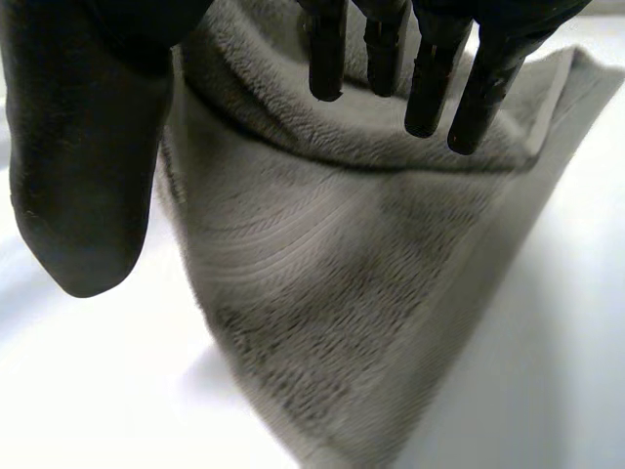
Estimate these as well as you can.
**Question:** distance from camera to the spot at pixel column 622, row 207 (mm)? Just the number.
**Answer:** 247

